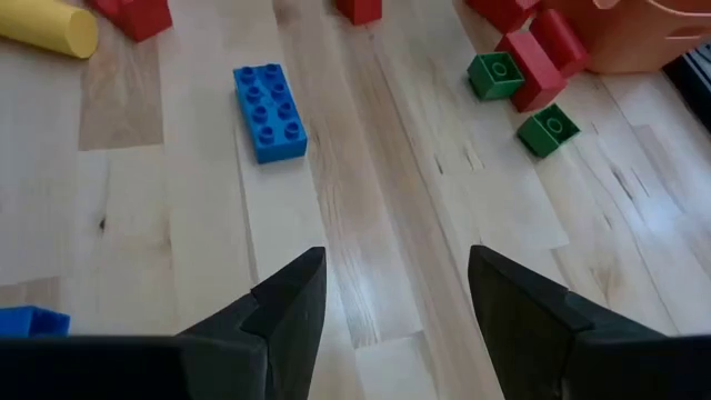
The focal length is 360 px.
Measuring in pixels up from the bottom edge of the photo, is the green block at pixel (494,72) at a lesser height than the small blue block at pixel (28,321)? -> No.
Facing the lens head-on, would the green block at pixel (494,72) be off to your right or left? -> Left.
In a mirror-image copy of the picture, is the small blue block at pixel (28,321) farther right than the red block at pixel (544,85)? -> Yes.
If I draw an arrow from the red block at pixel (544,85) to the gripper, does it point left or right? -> Left.
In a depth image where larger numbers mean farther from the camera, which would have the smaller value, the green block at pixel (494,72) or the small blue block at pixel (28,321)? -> The small blue block.
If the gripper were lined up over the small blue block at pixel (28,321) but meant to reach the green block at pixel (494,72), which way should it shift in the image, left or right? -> Right.
